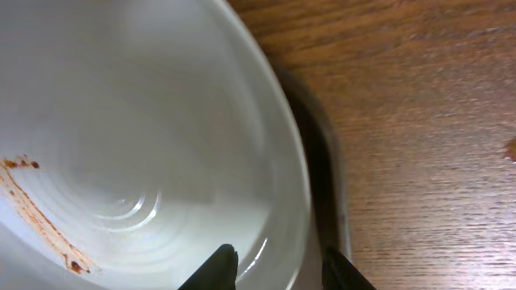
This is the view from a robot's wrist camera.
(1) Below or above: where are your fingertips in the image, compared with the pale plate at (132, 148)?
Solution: In the image, the fingertips are below the pale plate at (132, 148).
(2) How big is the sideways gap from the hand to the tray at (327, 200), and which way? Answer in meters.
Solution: About 0.021 meters right.
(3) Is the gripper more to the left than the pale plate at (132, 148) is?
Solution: no
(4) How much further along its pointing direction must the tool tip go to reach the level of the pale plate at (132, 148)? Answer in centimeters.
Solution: 4.8 centimeters.
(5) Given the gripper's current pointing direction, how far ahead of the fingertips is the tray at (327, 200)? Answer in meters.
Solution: I'd say 0.027 meters.
